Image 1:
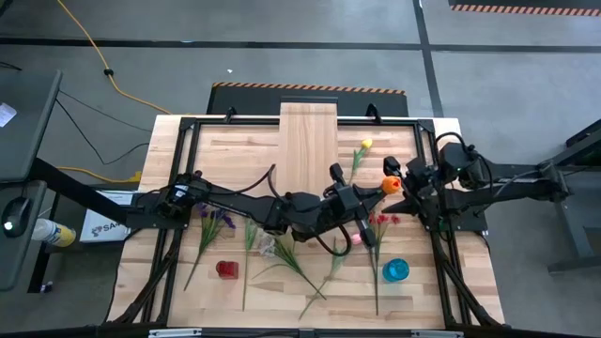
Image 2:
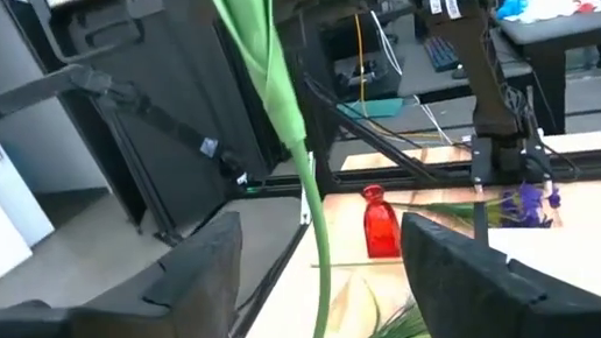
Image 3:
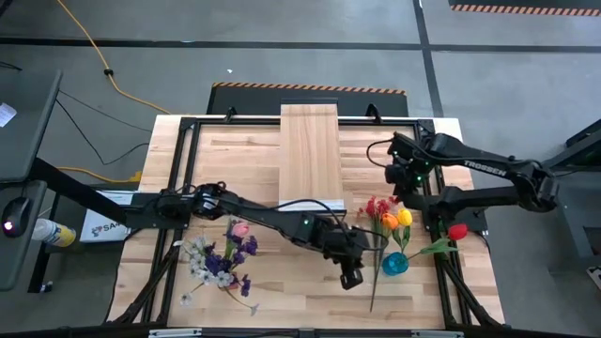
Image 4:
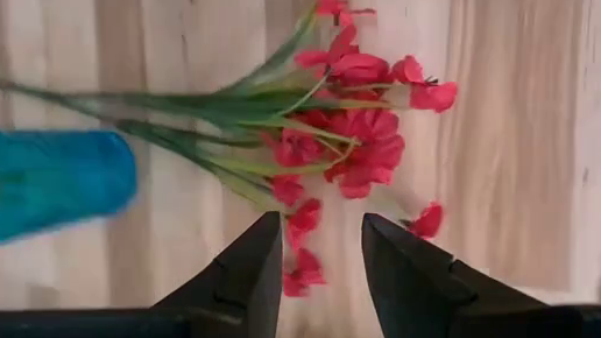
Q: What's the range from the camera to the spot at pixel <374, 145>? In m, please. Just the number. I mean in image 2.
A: 0.75
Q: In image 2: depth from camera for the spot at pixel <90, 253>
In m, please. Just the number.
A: 2.78
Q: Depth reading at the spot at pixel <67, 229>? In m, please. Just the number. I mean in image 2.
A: 3.32
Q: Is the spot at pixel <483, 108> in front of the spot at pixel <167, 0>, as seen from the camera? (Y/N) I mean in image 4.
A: Y
